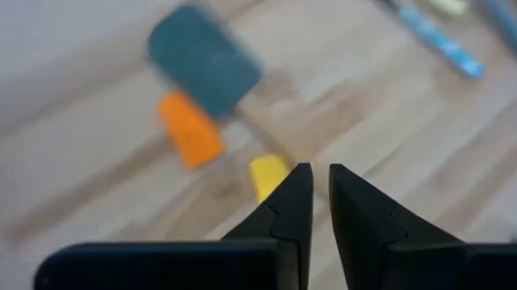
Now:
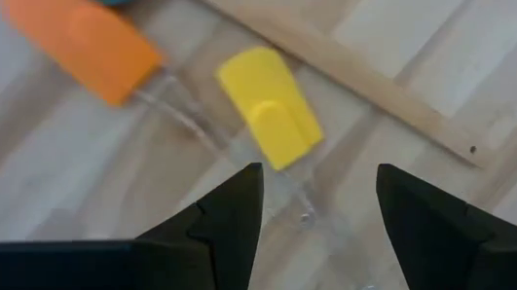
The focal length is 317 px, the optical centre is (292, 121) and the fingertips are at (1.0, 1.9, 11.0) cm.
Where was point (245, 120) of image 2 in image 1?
[256, 193]
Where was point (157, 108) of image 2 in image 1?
[211, 175]
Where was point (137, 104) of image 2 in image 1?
[201, 171]
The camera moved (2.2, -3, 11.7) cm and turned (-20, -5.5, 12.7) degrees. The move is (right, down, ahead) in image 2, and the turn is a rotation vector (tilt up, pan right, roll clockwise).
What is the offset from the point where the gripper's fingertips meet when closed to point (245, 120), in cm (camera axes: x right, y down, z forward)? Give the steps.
In image 1: (256, 193)
Lens distortion: small
Corrected for the turn = (256, 193) rotated by (20, 5.5, -12.7) degrees = (291, 84)
Parallax in x = 291 - 245 = 46 px
Pixels from centre = 291 - 292 = -1 px
Depth = (focal length · move right - pixels from centre · move ahead) / parallax = (317 · 2.2 - (-1) · 11.7) / 46 = (697.4 - (-11.7)) / 46 = 709.1 / 46 = 15.4 cm
Right of the camera = (x - centre x) · depth / focal length = (245 - 292) · 15.4 / 317 = -2.3 cm
Down from the camera = (y - centre y) · depth / focal length = (120 - 121) · 15.4 / 317 = 0.0 cm
From the fingertips = (right, down, depth) - fingertips = (-2.3, 0.0, 15.4) - (1.0, 1.9, 11.0) = (-3.3, -1.9, 4.4) cm
Between the fingers? no
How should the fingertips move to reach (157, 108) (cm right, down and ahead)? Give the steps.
In image 1: (211, 175)
Lens distortion: small
Corrected for the turn = (211, 175) rotated by (20, 5.5, -12.7) degrees = (244, 77)
Parallax in x = 244 - 157 = 87 px
Pixels from centre = 244 - 292 = -48 px
Depth = (focal length · move right - pixels from centre · move ahead) / parallax = (317 · 2.2 - (-48) · 11.7) / 87 = (697.4 - (-561.6)) / 87 = 1259 / 87 = 14.5 cm
Right of the camera = (x - centre x) · depth / focal length = (157 - 292) · 14.5 / 317 = -6.2 cm
Down from the camera = (y - centre y) · depth / focal length = (108 - 121) · 14.5 / 317 = -0.6 cm
From the fingertips = (right, down, depth) - fingertips = (-6.2, -0.6, 14.5) - (1.0, 1.9, 11.0) = (-7.2, -2.5, 3.5) cm
Between the fingers? no
